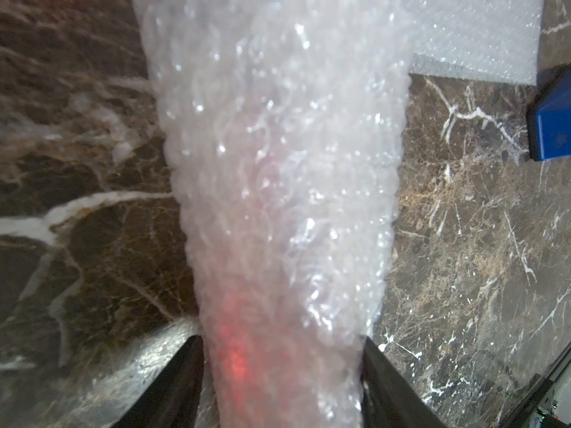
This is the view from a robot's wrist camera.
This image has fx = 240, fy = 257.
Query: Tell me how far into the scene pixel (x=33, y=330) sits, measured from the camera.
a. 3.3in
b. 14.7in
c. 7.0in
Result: a.
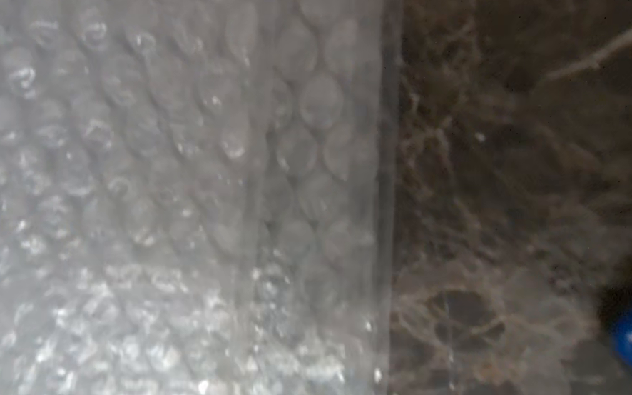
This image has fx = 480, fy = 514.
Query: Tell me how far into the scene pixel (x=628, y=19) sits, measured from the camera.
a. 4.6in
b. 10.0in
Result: a.
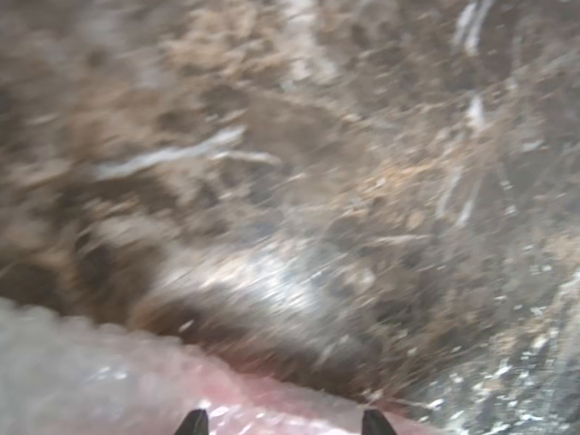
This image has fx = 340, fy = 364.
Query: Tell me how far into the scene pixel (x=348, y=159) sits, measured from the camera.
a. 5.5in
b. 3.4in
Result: a.
